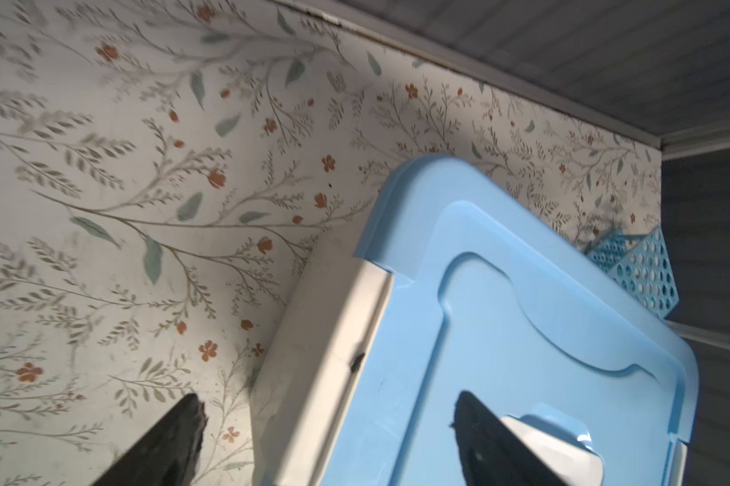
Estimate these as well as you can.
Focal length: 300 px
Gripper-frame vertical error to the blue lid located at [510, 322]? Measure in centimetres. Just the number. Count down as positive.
2.8

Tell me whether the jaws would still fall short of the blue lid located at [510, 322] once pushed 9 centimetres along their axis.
no

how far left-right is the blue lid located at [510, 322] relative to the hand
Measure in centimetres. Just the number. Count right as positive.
10.7

